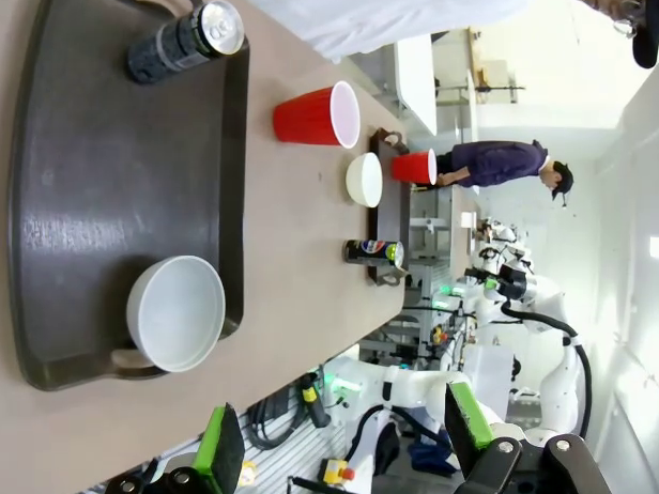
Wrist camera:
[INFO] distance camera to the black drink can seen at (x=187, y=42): 11.0 in.
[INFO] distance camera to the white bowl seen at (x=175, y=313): 15.5 in.
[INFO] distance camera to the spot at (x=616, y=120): 124.9 in.
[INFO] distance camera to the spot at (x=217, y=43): 11.2 in.
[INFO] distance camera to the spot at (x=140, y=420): 14.5 in.
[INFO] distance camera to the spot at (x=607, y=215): 142.6 in.
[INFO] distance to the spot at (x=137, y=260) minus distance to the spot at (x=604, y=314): -125.1 in.
